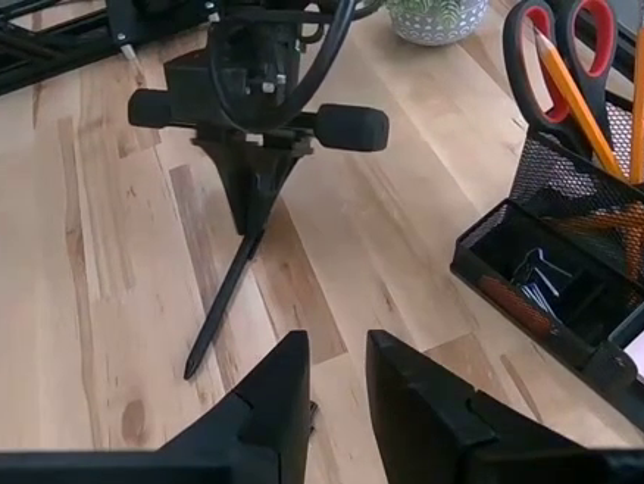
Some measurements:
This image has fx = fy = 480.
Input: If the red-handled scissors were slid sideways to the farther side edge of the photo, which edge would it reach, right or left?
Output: left
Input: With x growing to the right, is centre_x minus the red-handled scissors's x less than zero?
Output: yes
